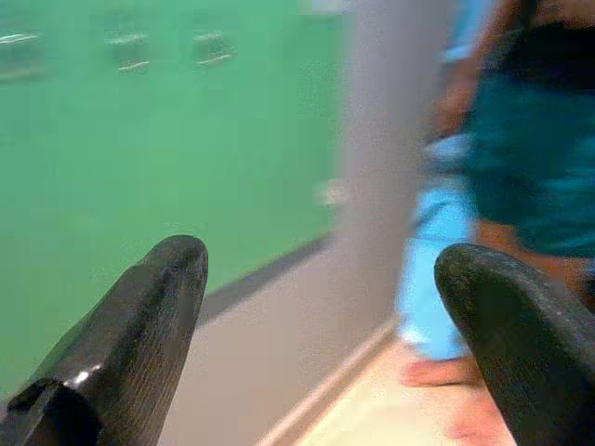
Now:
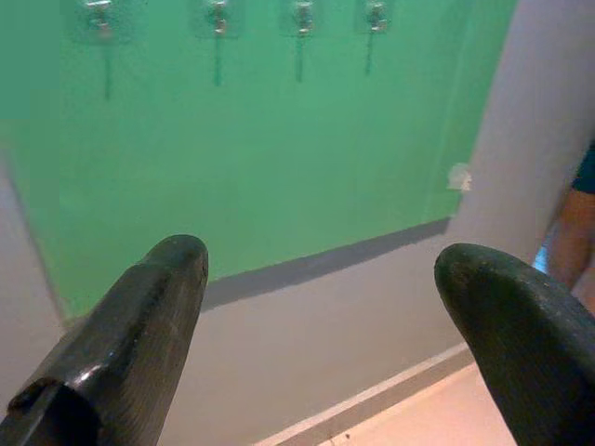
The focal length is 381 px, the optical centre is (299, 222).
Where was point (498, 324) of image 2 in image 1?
on the gripper
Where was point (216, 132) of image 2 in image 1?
[22, 203]
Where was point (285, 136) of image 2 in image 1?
[118, 191]
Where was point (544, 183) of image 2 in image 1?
[403, 187]
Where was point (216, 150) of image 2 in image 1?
[28, 223]
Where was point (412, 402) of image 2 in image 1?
[333, 423]
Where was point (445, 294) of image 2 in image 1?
on the gripper
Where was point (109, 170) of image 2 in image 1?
out of view
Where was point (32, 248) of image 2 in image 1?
out of view
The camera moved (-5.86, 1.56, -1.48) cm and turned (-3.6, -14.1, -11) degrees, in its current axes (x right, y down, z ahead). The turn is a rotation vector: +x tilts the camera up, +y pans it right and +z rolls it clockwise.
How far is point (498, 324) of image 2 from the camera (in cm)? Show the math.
Same point in image 1: it moves with the camera, so can't triangulate
Estimated depth ≈ 7.6 cm
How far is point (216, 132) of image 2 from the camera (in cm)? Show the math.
Same point in image 1: (22, 203)
Lens distortion: small
With the camera's turn undone = (22, 203) rotated by (3.6, 14.1, 11) degrees = (153, 145)
Parallax in x = 153 − 216 = -63 px
Pixels from centre = 153 − 299 = -146 px
Depth = (focal length × move right − pixels from centre × move ahead) ÷ parallax = (381 × (-5.86) − (-146) × (-1.48)) ÷ (-63) = (-2232.66 − 216.08) ÷ (-63) = -2448.74 ÷ (-63) = 38.9 cm
